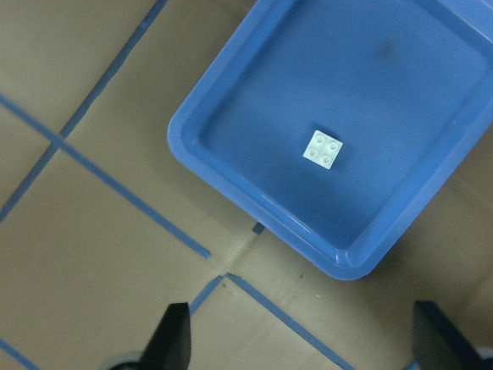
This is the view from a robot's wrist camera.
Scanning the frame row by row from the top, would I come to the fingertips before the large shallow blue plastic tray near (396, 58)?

no

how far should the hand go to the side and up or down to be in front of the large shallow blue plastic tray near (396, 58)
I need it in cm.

11.9 right, 14.6 up

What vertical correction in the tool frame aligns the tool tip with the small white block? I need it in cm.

4.8 up

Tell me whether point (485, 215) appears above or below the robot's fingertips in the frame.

above

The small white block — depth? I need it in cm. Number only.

41.7

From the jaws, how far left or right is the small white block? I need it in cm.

3.8 right

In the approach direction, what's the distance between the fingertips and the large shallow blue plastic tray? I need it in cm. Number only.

28.8

